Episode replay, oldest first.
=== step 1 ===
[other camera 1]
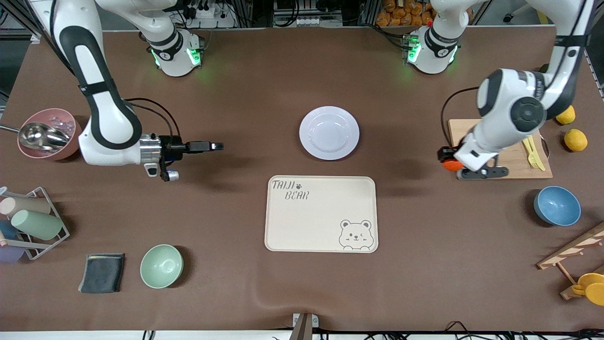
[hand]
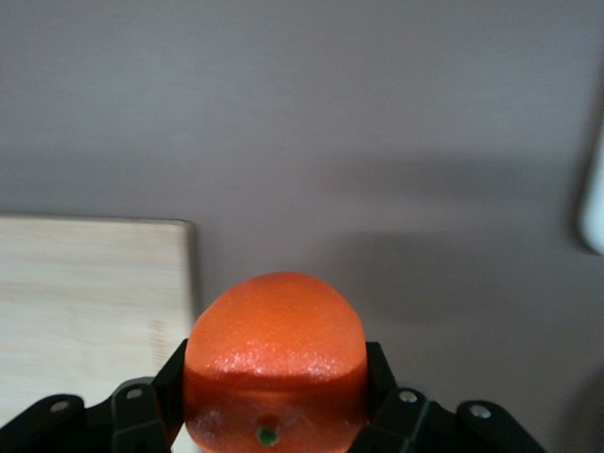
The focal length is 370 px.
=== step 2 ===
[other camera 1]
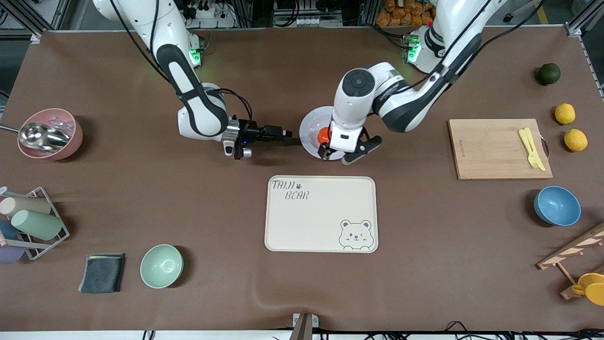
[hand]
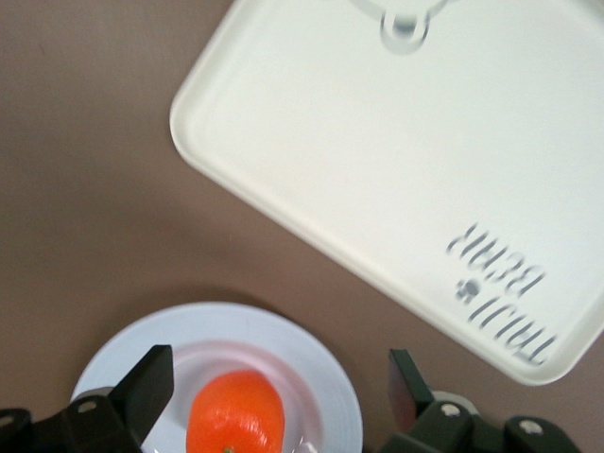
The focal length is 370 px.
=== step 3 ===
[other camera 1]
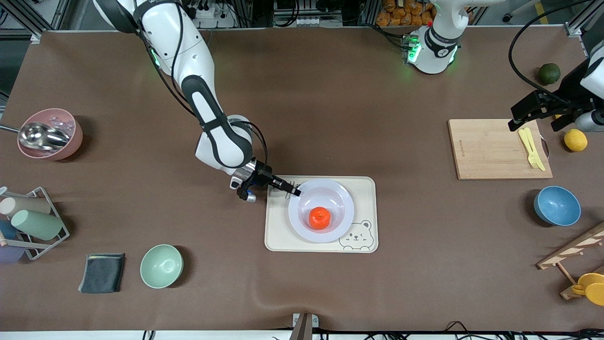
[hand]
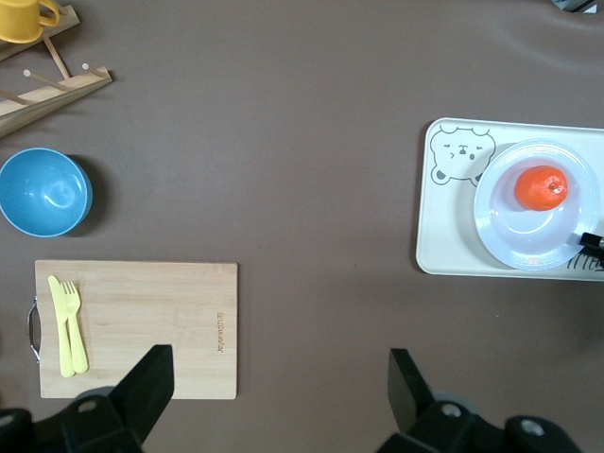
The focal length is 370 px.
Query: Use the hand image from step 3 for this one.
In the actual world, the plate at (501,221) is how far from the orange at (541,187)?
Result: Roughly 3.4 in in a straight line.
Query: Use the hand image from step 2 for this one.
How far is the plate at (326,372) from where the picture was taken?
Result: Close to 11.0 in.
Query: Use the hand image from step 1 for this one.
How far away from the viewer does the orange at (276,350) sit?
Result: Approximately 4.7 in.
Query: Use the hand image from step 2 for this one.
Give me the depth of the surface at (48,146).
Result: About 10.6 in from the camera.
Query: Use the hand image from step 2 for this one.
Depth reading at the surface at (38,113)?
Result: It's about 10.5 in away.
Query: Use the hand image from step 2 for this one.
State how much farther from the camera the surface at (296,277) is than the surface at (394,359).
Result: It's 5.9 in deeper.
